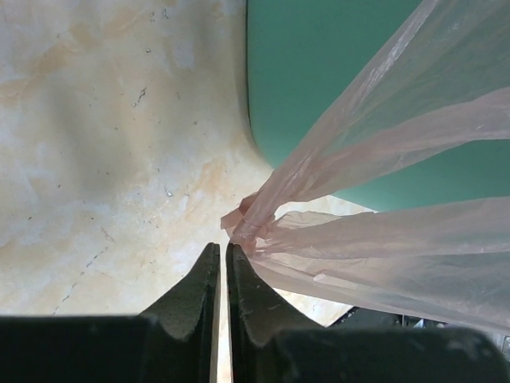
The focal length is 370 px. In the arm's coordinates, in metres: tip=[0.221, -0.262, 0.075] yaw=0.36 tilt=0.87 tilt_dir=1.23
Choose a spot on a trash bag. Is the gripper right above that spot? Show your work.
Trash bag: pixel (488, 90)
Spot straight below the gripper: (151, 218)
Offset right in the picture ≈ 0.076 m
Offset up in the picture ≈ 0.063 m
Picture right, in the arm's axes = (cos(yaw), sin(yaw)) = (cos(0.36), sin(0.36)) = (0.936, 0.352)
Picture up, in the arm's axes = (-sin(yaw), cos(yaw)) = (-0.352, 0.936)
Move = offset right * picture right + offset up * picture up = 0.076 * (0.936, 0.352) + 0.063 * (-0.352, 0.936) = (0.049, 0.086) m
Target = tip + move = (0.221, -0.262) + (0.049, 0.086) = (0.270, -0.176) m
Distance to move = sqrt(0.049^2 + 0.086^2) = 0.099 m
Lined up (within 0.02 m)? 0.099 >= 0.02, so no
